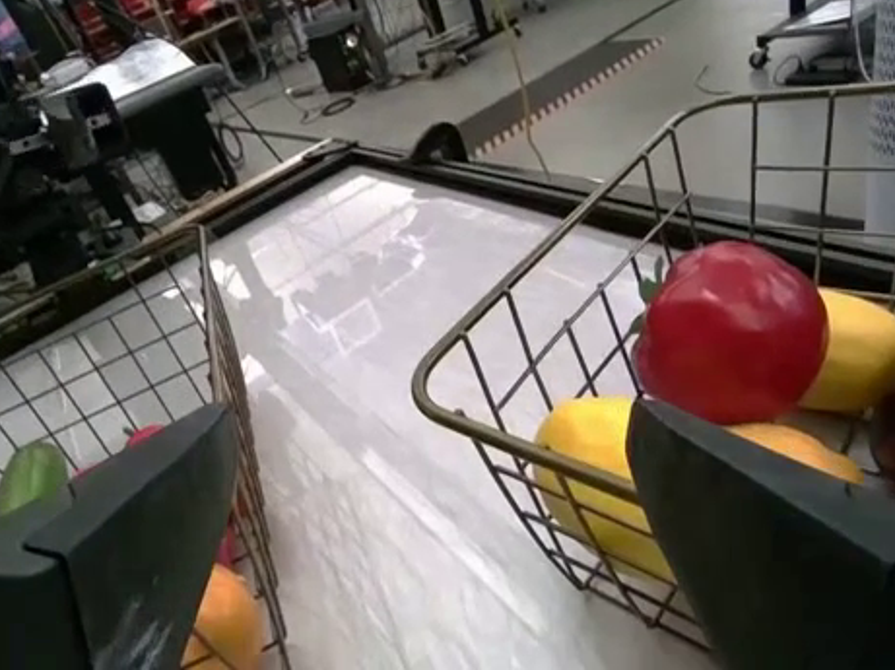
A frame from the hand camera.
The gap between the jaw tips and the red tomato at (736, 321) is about 16.5 cm.
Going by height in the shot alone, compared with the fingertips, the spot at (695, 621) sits lower.
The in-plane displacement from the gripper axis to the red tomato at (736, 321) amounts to 11.7 cm right and 2.1 cm down.
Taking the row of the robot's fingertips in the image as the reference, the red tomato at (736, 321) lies above it.
